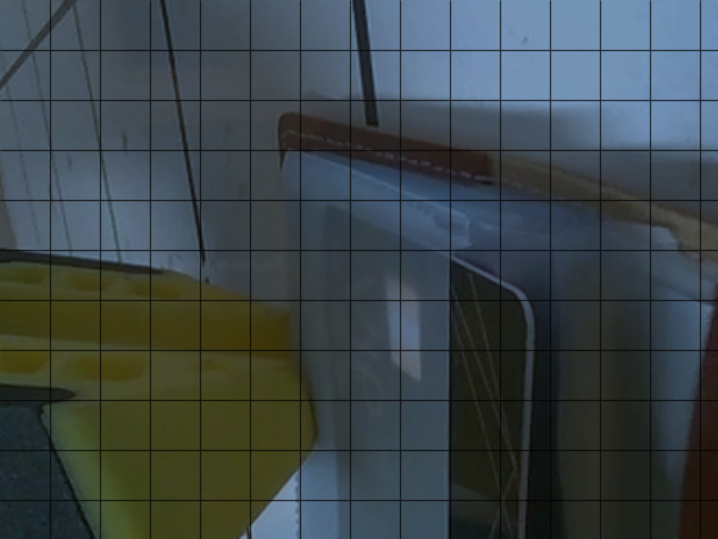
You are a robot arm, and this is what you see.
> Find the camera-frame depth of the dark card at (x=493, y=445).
0.087m
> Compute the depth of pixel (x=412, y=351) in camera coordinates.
0.104m
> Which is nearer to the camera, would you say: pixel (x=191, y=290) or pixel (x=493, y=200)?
Pixel (x=493, y=200)
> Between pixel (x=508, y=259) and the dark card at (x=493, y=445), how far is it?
0.019m
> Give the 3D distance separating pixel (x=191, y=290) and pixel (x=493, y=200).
0.088m
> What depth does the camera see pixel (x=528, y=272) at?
0.083m
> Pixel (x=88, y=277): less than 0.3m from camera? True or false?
True
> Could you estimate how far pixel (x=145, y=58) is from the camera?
0.242m
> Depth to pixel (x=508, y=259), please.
0.084m
